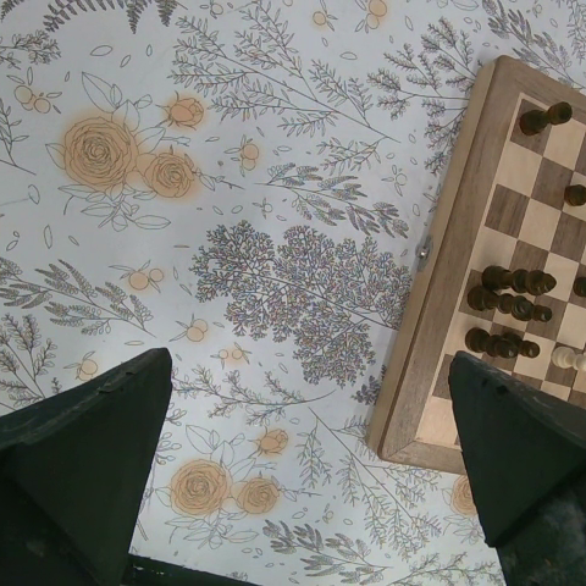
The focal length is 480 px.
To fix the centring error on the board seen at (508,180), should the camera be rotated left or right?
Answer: Right
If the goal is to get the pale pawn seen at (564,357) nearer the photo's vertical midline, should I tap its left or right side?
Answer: Right
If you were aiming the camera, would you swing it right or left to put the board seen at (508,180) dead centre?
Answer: Right
